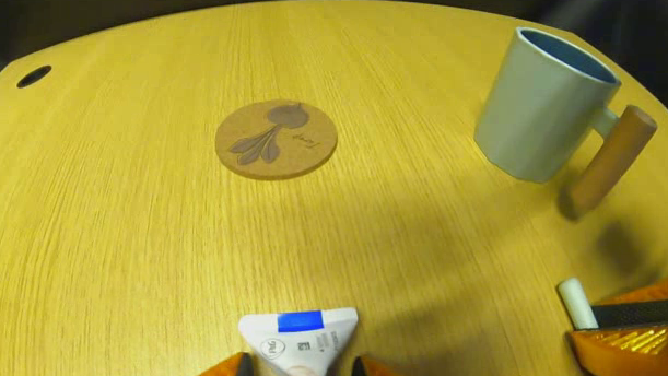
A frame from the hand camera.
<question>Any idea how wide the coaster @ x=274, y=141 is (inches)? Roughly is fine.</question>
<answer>~3 inches.</answer>
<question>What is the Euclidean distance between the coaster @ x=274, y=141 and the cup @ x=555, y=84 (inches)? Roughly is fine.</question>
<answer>~7 inches.</answer>
